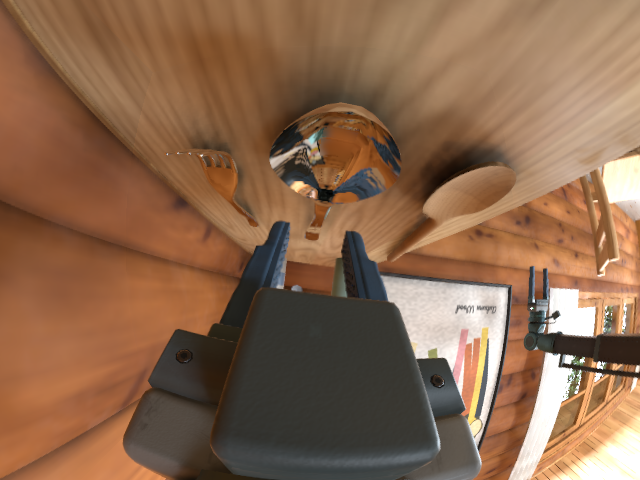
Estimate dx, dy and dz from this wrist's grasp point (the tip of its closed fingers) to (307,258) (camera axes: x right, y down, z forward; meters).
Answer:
(-0.025, 0.042, 0.364)

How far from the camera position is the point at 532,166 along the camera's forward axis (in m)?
0.091

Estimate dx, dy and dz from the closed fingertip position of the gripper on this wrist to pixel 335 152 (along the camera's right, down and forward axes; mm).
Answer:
(10, -41, -52)

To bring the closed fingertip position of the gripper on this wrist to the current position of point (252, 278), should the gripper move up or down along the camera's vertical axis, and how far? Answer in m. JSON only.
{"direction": "down", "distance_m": 0.018}

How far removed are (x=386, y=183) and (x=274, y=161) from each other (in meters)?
0.054

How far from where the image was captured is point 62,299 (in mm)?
84

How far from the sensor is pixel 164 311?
0.698ft

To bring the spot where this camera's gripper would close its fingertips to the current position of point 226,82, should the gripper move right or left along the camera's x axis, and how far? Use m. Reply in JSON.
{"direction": "left", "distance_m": 0.034}

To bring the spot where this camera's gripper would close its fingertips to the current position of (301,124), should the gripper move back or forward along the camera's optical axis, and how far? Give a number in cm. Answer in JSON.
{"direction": "back", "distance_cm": 8.2}

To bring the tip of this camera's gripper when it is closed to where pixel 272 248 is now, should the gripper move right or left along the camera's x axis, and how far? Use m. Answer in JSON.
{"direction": "left", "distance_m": 0.022}

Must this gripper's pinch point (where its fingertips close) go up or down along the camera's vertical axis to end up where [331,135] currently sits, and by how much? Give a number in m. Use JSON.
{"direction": "up", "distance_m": 0.044}

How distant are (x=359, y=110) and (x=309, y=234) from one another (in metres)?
0.235

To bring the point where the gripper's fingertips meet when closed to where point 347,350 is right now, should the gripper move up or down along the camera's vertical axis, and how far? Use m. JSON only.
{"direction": "down", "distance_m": 0.020}

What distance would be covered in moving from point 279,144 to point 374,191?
0.055m

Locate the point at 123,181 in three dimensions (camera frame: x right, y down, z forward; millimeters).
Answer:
(-141, -42, 135)

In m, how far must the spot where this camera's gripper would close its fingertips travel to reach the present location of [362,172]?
0.061

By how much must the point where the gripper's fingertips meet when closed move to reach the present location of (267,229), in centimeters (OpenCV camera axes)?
(-6.5, -1.1, 14.3)

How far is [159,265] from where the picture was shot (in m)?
0.220

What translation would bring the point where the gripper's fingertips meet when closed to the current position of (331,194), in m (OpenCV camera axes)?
(0.009, -0.025, -0.026)

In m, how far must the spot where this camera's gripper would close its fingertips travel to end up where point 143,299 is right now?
0.164
